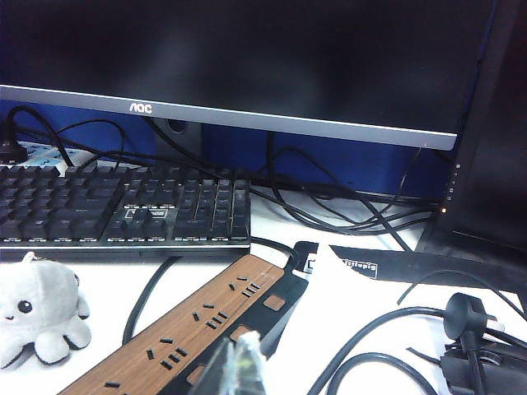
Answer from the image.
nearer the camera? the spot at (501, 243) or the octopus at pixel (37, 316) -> Going with the octopus at pixel (37, 316).
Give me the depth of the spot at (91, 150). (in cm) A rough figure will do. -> 56 cm.
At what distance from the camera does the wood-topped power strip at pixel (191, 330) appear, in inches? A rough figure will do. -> Maybe 10 in.
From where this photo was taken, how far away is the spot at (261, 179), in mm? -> Approximately 538 mm.
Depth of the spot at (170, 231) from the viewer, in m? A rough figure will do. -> Close to 0.38 m.
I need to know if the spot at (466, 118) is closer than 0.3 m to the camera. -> no
